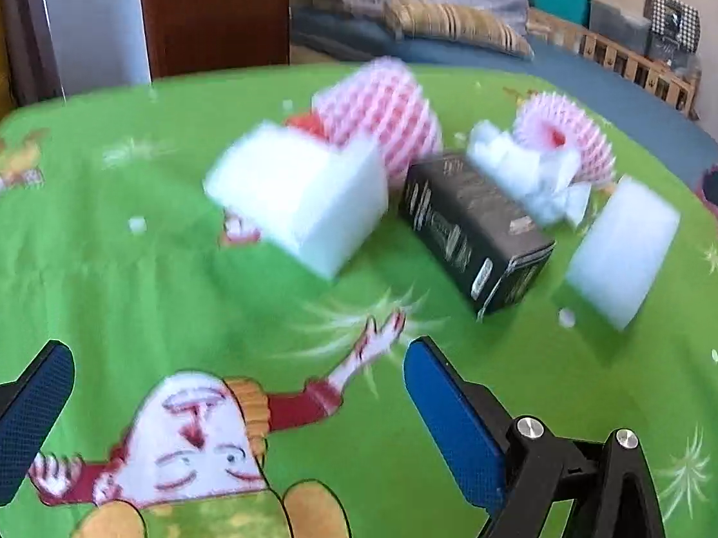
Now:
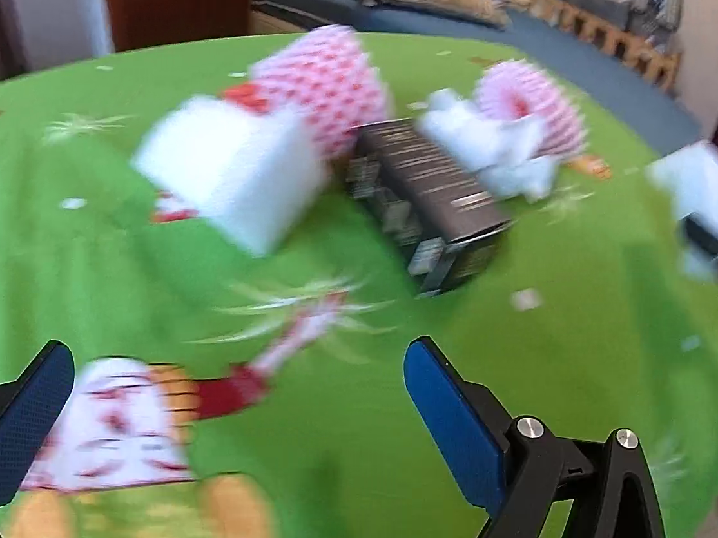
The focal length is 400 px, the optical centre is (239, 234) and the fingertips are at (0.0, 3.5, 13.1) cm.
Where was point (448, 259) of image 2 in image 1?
[495, 280]
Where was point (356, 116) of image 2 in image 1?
[412, 146]
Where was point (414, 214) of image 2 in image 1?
[464, 238]
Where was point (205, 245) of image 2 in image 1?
[274, 267]
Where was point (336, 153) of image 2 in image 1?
[395, 181]
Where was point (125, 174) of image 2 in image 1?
[192, 197]
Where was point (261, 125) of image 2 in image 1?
[334, 154]
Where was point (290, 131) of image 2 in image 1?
[363, 159]
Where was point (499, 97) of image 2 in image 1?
[537, 128]
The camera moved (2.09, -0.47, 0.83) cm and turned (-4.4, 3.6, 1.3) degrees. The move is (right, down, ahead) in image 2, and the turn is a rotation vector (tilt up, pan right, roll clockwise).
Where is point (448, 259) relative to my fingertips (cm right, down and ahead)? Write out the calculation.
In image 1: (495, 280)
Lens distortion: too large to triangulate
Depth: about 14.7 cm
Right of the camera: about 8.5 cm
Down from the camera: about 1.0 cm
From the fingertips = (right, down, depth) - fingertips = (8.5, 1.0, 14.7) - (0.0, 3.5, 13.1) = (8.5, -2.5, 1.6) cm
Between the fingers? no
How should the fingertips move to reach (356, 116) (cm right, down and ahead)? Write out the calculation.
In image 1: (412, 146)
Lens distortion: too large to triangulate
Depth: about 19.6 cm
Right of the camera: about 6.1 cm
Down from the camera: about -6.2 cm
From the fingertips = (right, down, depth) - fingertips = (6.1, -6.2, 19.6) - (0.0, 3.5, 13.1) = (6.1, -9.7, 6.5) cm
Between the fingers? no
